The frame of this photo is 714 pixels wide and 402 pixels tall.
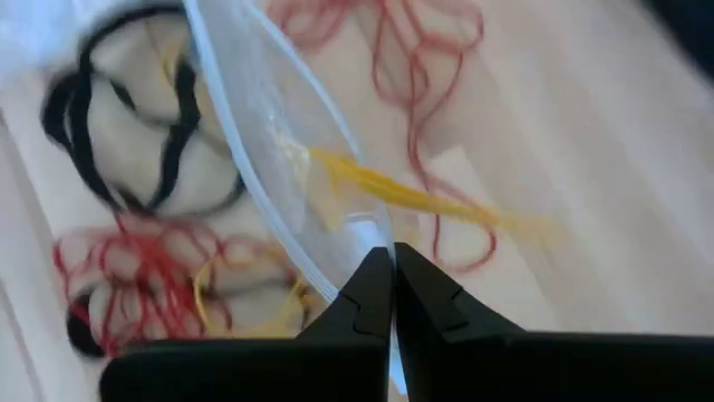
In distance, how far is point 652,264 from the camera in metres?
0.205

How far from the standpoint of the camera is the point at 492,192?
0.713 ft

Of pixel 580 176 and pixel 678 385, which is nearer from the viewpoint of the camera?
pixel 678 385

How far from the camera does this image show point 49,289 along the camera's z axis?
0.781ft

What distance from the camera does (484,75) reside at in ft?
0.735

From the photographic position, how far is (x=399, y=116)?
0.227 meters

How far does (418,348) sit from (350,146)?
170 millimetres

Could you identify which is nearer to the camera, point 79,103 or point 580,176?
point 580,176

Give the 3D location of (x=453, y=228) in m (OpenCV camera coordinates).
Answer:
(0.060, 0.016, 0.218)

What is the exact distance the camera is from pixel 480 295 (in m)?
0.213

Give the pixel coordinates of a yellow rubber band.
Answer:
(413, 200)

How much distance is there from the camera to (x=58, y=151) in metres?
0.246

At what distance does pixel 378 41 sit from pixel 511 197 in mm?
128

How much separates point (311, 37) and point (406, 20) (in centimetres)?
6.2

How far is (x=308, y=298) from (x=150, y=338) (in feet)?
0.345

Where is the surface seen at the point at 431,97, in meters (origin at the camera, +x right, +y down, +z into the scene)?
(0.048, -0.064, 0.226)

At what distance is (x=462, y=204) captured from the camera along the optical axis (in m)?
0.219
